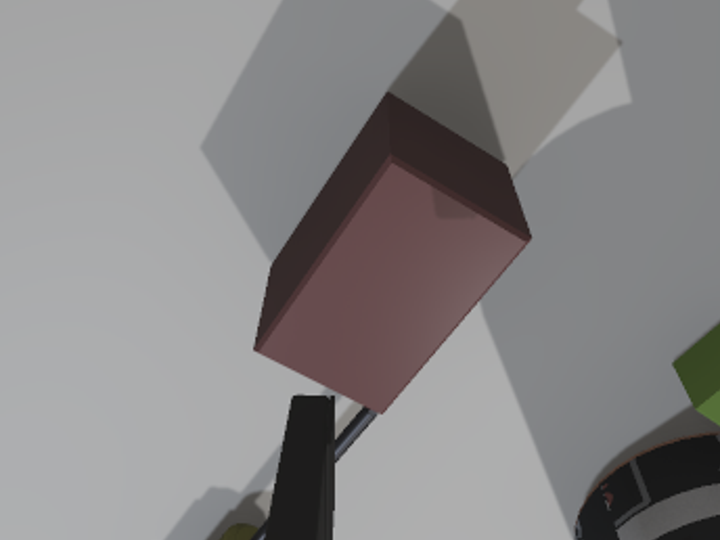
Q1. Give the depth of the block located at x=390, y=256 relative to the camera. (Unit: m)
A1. 0.159 m

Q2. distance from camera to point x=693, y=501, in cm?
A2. 20.7 cm

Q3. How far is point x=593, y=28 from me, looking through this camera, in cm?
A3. 17.3 cm

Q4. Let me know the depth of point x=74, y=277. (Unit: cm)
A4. 20.6 cm

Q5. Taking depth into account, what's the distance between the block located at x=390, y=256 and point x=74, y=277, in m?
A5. 0.092 m

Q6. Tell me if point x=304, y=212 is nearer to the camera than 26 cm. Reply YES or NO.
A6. YES

